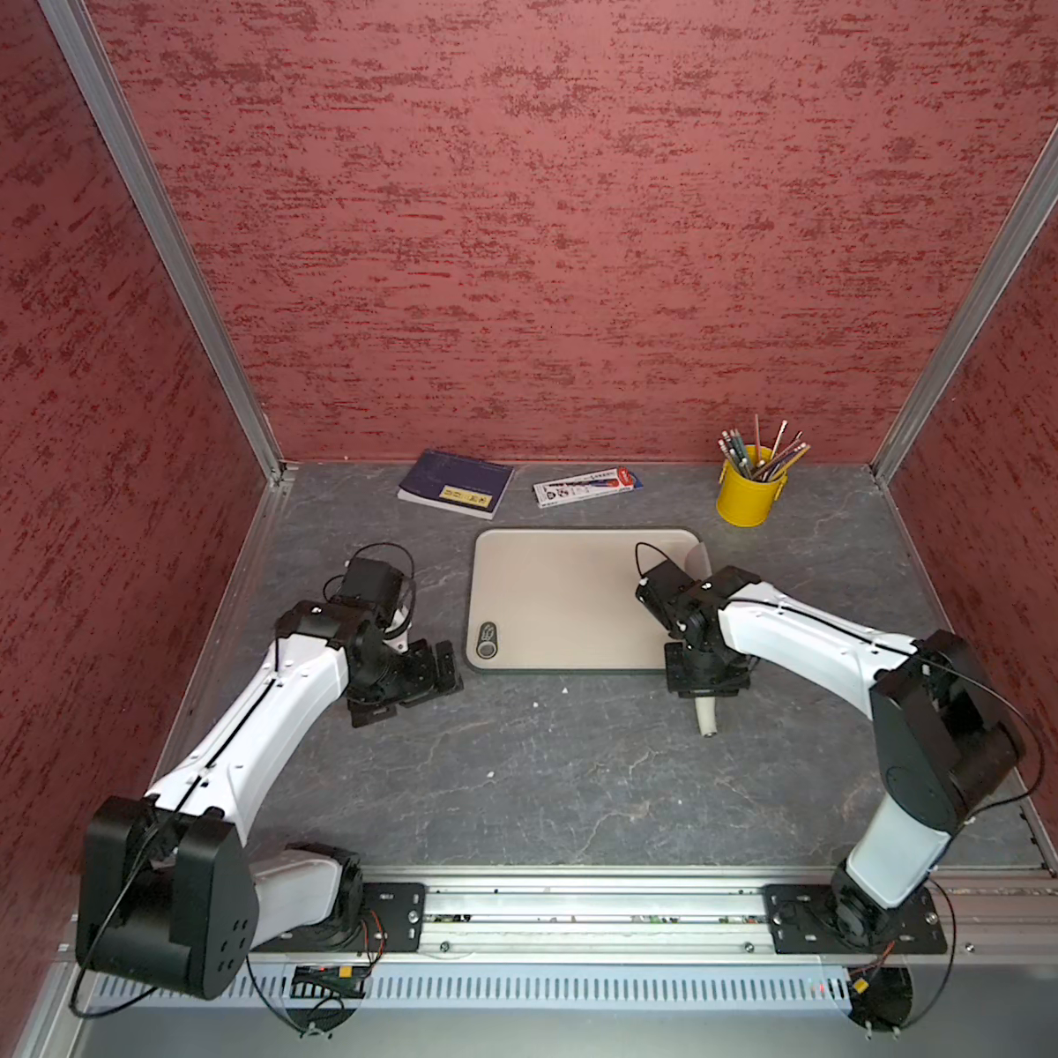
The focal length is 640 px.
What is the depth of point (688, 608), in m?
0.669
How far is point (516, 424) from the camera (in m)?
1.196
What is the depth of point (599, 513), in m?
1.164
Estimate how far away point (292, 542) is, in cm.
111.9
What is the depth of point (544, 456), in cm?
126.3
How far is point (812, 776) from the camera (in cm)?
87.6
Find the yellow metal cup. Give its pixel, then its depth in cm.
(738, 501), 112.1 cm
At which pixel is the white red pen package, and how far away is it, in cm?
(548, 493), 117.4 cm
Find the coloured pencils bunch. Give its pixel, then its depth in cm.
(758, 458), 111.5 cm
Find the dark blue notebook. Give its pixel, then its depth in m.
(459, 484), 1.185 m
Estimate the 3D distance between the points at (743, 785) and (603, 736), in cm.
19.7
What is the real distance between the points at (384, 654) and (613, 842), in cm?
39.1
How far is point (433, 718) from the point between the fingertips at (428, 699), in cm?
10.2
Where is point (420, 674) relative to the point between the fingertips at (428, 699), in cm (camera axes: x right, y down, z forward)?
0.7, -5.3, -8.8
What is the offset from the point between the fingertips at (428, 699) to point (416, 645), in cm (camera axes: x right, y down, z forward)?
-0.1, -8.3, -7.1
